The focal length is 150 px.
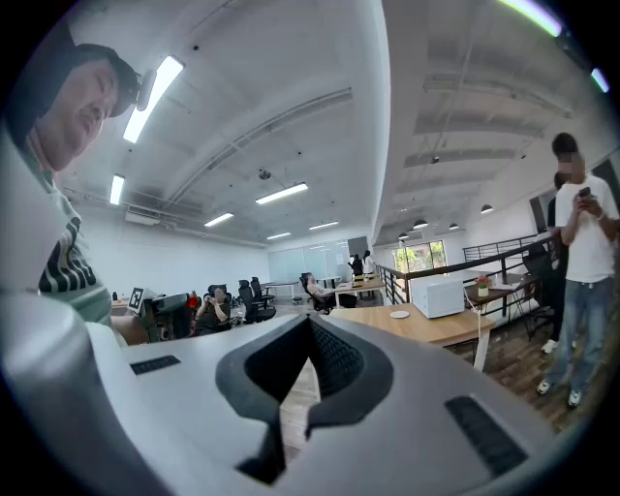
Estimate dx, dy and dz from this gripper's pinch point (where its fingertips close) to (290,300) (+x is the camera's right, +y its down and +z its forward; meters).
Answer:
(-0.895, 2.250, 5.717)

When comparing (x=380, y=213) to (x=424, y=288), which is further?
(x=380, y=213)

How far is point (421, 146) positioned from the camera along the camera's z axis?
2.692 m

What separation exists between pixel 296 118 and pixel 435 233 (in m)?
8.387

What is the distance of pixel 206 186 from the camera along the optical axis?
324.0cm

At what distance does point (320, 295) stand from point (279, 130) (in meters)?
3.310

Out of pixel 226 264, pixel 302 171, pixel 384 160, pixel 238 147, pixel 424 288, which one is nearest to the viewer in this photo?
pixel 424 288

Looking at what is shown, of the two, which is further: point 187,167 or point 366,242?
point 366,242

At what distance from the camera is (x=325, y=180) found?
158.03 inches

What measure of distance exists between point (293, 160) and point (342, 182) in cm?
176.9

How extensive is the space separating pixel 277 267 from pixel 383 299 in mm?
4759

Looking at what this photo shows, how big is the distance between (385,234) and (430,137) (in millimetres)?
5577

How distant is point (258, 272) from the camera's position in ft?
21.749

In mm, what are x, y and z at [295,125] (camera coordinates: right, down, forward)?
(-276, -2089, 2117)

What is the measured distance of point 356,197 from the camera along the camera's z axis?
5190mm

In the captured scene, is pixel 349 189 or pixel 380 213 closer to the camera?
pixel 380 213

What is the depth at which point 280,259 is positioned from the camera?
270.16 inches

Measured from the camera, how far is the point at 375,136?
53.98 inches

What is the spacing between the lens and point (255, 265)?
6.636 m

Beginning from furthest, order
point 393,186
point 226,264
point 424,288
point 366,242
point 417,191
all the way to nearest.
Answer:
point 366,242, point 226,264, point 417,191, point 393,186, point 424,288

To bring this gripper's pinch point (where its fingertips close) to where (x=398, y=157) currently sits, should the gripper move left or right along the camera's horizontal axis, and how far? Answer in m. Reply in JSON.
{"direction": "right", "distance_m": 0.817}

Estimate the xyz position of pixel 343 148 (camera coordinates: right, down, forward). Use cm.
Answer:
(68.3, -209.6, 279.3)

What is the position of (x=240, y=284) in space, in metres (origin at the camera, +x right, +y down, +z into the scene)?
(-1.436, 0.786, 2.732)

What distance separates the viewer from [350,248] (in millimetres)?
6276

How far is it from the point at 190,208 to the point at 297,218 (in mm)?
4334

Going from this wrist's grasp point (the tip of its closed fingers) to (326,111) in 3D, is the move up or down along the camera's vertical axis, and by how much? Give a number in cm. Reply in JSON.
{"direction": "up", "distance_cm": 221.9}

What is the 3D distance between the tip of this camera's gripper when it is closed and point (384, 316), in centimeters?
133.4
